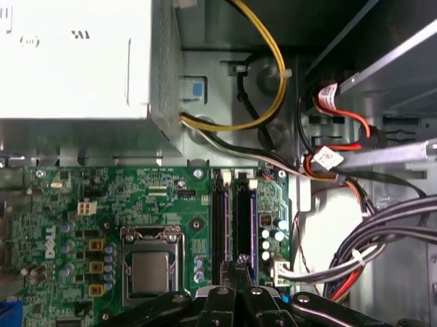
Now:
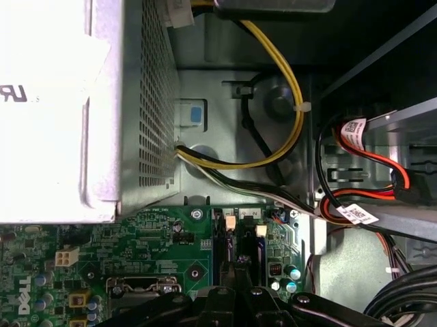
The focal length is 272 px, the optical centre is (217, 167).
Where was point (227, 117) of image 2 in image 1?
[225, 92]
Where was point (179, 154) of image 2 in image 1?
[183, 121]
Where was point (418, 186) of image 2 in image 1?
[378, 135]
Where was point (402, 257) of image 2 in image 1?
[371, 204]
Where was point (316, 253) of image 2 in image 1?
[302, 209]
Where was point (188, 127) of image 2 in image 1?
[191, 101]
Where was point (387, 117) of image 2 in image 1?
[353, 80]
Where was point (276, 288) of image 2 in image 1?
[266, 236]
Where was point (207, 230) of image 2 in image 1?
[206, 188]
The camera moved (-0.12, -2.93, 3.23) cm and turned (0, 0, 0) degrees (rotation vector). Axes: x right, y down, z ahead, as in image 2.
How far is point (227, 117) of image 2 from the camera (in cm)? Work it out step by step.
Same point in image 1: (225, 92)
Lens distortion: small
Without the rotation = (225, 92) rotated by (0, 0, 0) degrees = (225, 92)
Shift in y = 92 - 117 = -25 px
Pixels from centre = 92 - 167 = -75 px
Depth = (focal length * move down - pixels from centre * move ahead) / shift = (272 * (-2.93) - (-75) * 3.23) / (-25) = (-796.96 - (-242.25)) / (-25) = -554.71 / (-25) = 22.2 cm
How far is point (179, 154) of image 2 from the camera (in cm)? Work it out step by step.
Same point in image 1: (183, 121)
Lens distortion: small
Without the rotation = (183, 121) rotated by (0, 0, 0) degrees = (183, 121)
Shift in y = 121 - 154 = -33 px
Pixels from centre = 121 - 167 = -46 px
Depth = (focal length * move down - pixels from centre * move ahead) / shift = (272 * (-2.93) - (-46) * 3.23) / (-33) = (-796.96 - (-148.58)) / (-33) = -648.38 / (-33) = 19.6 cm
